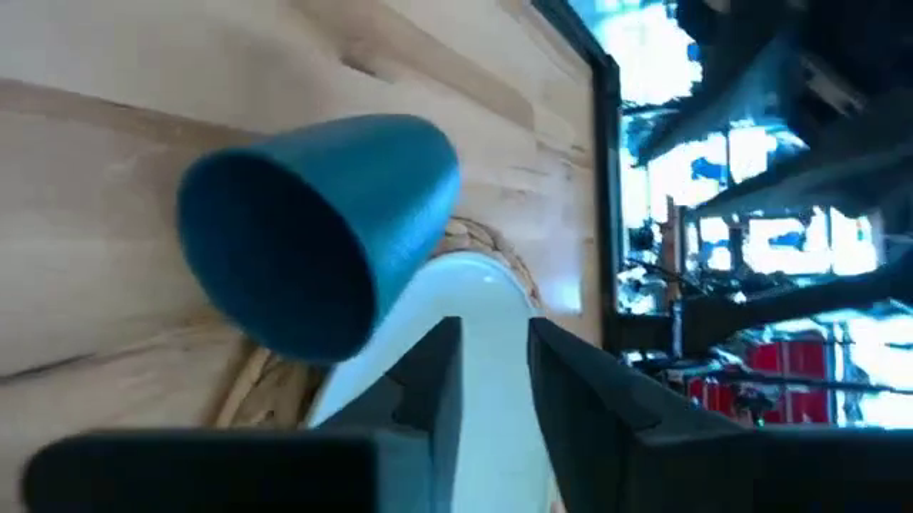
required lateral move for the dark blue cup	Left.
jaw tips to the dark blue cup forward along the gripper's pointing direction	5.5 cm.
